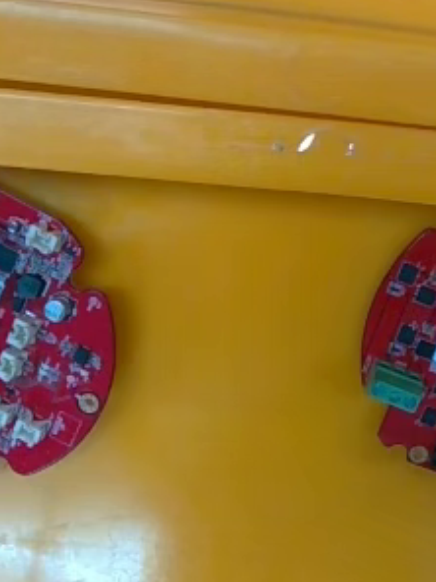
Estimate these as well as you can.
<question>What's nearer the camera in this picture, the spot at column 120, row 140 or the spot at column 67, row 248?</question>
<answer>the spot at column 120, row 140</answer>
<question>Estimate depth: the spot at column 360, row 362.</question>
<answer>9in</answer>
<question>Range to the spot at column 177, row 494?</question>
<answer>10in</answer>
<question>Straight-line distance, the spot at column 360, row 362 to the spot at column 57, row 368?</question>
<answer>4in</answer>
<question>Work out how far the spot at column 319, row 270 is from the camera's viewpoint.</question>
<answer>9in</answer>
